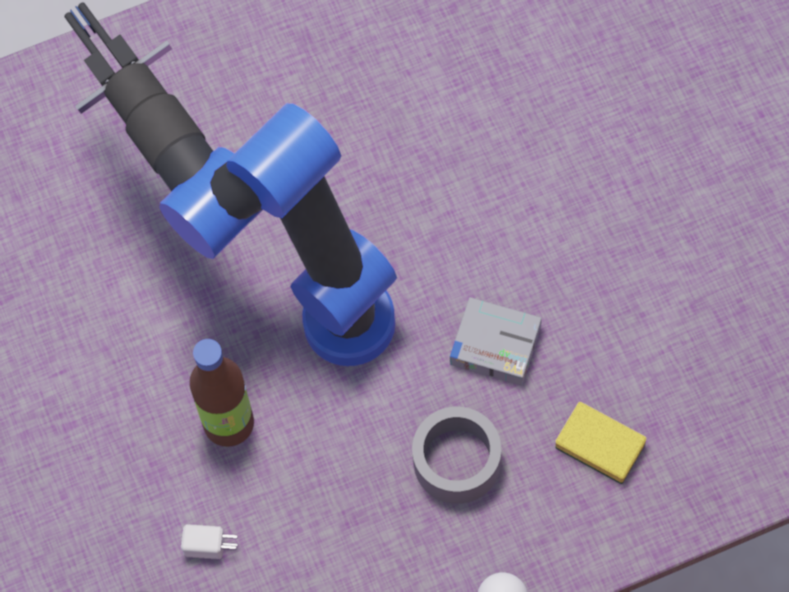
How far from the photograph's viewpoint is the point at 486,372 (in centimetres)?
273.8

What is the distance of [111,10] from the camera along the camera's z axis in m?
3.96

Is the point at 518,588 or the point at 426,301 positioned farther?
the point at 426,301

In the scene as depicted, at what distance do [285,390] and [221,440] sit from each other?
10.1cm

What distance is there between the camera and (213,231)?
8.179ft

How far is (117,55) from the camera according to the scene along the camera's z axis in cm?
259.3

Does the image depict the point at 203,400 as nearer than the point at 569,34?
Yes

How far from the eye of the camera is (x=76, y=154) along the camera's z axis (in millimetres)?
2875

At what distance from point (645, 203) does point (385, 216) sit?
31.2 centimetres

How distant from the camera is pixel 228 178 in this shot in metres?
2.48

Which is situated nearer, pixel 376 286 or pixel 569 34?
pixel 376 286

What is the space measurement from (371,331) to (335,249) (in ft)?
0.66

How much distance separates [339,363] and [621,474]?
353 mm

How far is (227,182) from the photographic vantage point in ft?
8.14

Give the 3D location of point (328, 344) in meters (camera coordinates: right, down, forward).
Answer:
(-0.077, 0.056, 2.733)

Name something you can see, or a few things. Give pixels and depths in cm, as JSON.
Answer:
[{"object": "bottle", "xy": [220, 395], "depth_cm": 258.6}, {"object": "sponge", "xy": [600, 442], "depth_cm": 268.9}]

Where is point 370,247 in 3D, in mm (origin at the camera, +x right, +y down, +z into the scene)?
(-27, -54, 2629)

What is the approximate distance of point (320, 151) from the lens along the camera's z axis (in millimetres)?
2446
